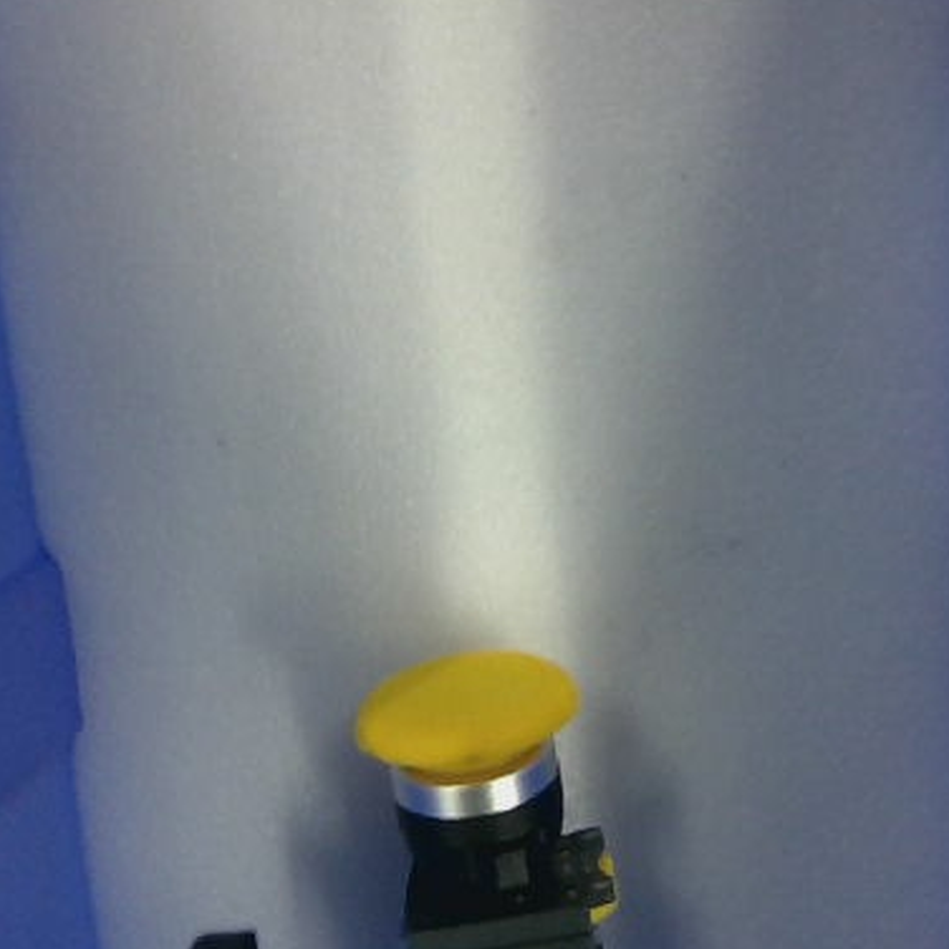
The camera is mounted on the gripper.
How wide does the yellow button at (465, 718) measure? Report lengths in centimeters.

3.6

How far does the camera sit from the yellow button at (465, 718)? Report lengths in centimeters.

20.2

